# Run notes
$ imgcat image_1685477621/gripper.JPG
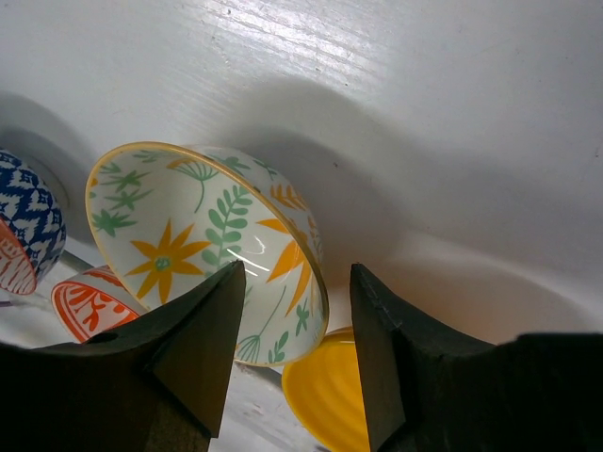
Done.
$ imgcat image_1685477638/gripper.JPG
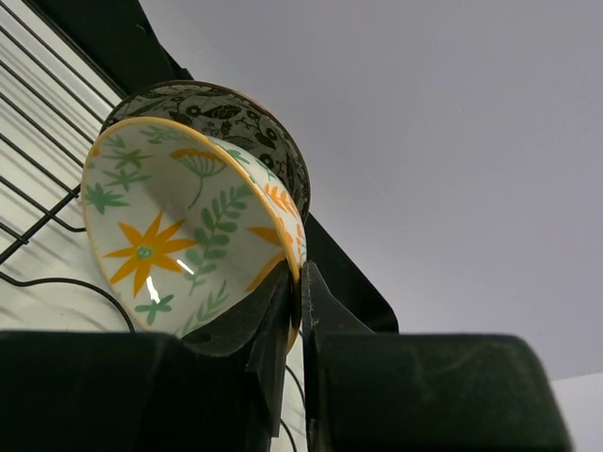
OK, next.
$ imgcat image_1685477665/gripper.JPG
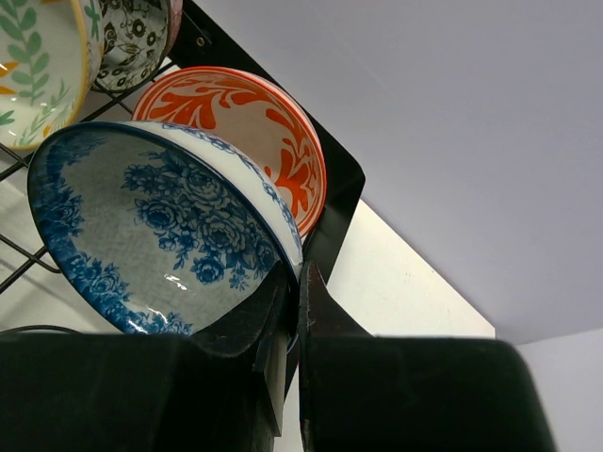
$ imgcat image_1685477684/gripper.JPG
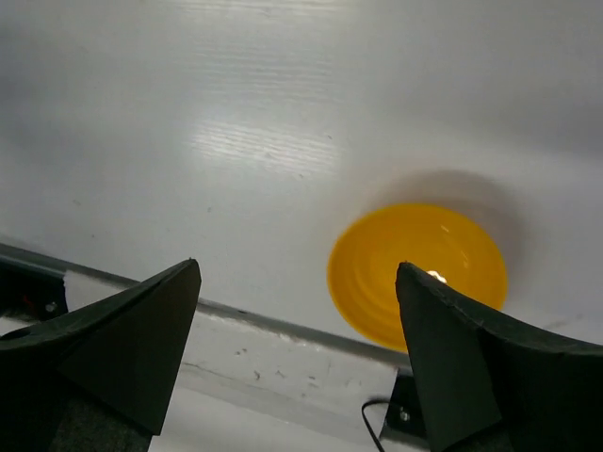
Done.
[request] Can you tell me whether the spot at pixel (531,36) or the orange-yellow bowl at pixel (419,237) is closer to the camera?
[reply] The spot at pixel (531,36).
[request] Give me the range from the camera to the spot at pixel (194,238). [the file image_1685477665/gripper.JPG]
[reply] 187 millimetres.
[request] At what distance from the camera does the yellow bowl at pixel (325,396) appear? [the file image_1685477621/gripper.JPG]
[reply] 216 millimetres.
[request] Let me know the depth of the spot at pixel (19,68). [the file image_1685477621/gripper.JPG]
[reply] 212 millimetres.
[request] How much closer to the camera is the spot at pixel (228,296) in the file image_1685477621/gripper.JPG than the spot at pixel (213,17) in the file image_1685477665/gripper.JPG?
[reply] 194 millimetres.
